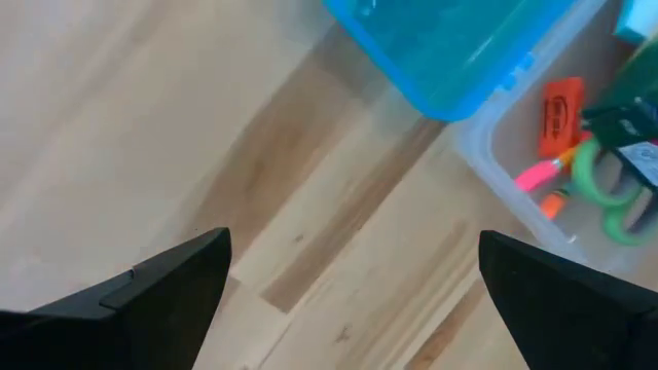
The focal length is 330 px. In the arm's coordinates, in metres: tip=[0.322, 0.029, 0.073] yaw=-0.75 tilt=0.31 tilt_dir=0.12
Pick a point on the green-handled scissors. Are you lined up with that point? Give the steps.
Green-handled scissors: pixel (618, 199)
Where the gripper would land: (318, 203)
Gap right in the picture: about 0.169 m
Gap up in the picture: about 0.002 m
Picture right, in the arm's axes = (cos(yaw), sin(yaw)) = (cos(-0.75), sin(-0.75)) = (0.732, -0.682)
Picture up, in the arm's axes = (-sin(yaw), cos(yaw)) = (0.682, 0.732)
Move = gap right * picture right + gap up * picture up = 0.169 * (0.732, -0.682) + 0.002 * (0.682, 0.732) = (0.125, -0.114) m
New position = tip + move = (0.322, 0.029) + (0.125, -0.114) = (0.447, -0.085) m
Distance to move = sqrt(0.125^2 + (-0.114)^2) = 0.169 m
Lined up (within 0.02 m)? 0.169 >= 0.02, so no
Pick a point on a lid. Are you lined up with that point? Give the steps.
Lid: pixel (448, 46)
Where the gripper would land: (318, 203)
Gap right in the picture: about 0.077 m
Gap up in the picture: about 0.092 m
Picture right, in the arm's axes = (cos(yaw), sin(yaw)) = (cos(-0.75), sin(-0.75)) = (0.732, -0.682)
Picture up, in the arm's axes = (-sin(yaw), cos(yaw)) = (0.682, 0.732)
Move = gap right * picture right + gap up * picture up = 0.077 * (0.732, -0.682) + 0.092 * (0.682, 0.732) = (0.119, 0.015) m
New position = tip + move = (0.322, 0.029) + (0.119, 0.015) = (0.441, 0.044) m
Distance to move = sqrt(0.119^2 + 0.015^2) = 0.120 m
Lined up (within 0.02 m)? 0.120 >= 0.02, so no
